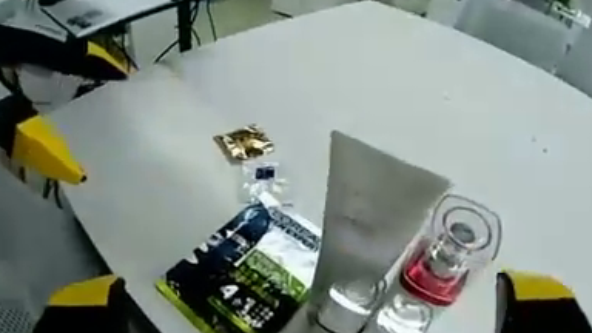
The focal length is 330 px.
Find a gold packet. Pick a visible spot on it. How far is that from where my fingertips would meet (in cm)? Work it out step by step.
Where the fingertips would meet: at (340, 268), depth ≈ 12.8 cm
Gold packet: at (245, 144), depth ≈ 42.2 cm
Ahead = object depth - fingertip depth = 42.2 - 12.8 = 29.4 cm
Right of the fingertips ≈ -10.0 cm
Down from the fingertips ≈ -4.5 cm
Straight-line distance = √(ahead² + right² + down²) = √(29.4² + (-10.0)² + (-4.5)²) = 31.4 cm
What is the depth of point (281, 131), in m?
0.45
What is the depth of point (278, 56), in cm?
64.8
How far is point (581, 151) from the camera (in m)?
0.52
